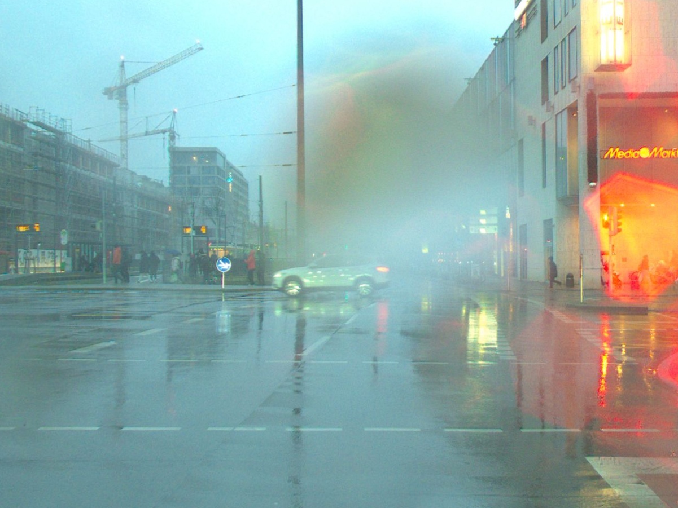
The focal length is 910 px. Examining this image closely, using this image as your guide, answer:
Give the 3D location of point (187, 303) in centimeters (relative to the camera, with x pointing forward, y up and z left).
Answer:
(3949, -199, 645)

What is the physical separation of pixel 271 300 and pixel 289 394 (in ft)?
99.3

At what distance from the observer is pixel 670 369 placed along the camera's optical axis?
11736mm

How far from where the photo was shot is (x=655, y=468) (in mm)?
6482

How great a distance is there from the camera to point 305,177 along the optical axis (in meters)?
45.9

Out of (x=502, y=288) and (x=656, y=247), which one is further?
(x=502, y=288)

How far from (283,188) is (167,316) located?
713cm

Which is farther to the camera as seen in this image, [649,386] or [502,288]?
[502,288]

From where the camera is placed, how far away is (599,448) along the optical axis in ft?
23.6

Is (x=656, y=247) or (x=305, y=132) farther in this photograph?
(x=656, y=247)

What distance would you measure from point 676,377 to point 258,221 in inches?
1171

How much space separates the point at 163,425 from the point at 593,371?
128 feet

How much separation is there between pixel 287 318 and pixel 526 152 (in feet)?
82.2

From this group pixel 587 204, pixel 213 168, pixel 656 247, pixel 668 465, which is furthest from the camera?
pixel 656 247

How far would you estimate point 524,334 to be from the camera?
55.8 m

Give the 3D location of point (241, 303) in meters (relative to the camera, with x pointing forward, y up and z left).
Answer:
(39.80, -2.02, 4.20)

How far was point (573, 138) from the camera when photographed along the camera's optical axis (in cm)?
4774

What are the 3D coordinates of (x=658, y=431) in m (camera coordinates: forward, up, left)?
(7.92, -1.51, -2.84)

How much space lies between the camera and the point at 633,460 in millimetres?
6793

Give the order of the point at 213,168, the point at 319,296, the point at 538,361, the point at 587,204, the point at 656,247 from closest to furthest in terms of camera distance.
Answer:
the point at 319,296
the point at 213,168
the point at 587,204
the point at 656,247
the point at 538,361

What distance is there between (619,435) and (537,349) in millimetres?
48707

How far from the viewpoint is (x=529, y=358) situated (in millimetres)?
55578

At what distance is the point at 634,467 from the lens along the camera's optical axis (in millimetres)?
6595
